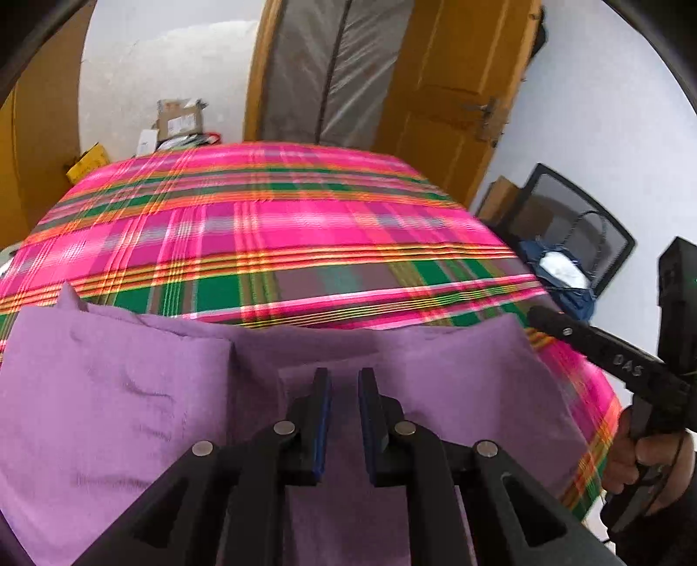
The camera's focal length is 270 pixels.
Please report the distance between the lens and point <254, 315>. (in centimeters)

18.3 cm.

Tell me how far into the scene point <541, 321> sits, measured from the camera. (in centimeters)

16.5 cm.

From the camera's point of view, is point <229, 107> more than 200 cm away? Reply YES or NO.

NO.

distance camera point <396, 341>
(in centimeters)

16.4 cm.

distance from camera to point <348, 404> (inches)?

5.1 in.

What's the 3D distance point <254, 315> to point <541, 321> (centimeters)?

21.7 cm.

